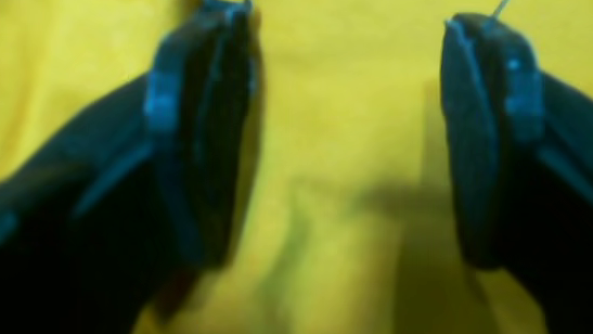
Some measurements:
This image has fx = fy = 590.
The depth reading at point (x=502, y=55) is 8.1cm.
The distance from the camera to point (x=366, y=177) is 11.9cm.
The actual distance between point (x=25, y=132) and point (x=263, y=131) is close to 4.6cm.
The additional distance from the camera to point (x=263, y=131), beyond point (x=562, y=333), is 3.9cm.
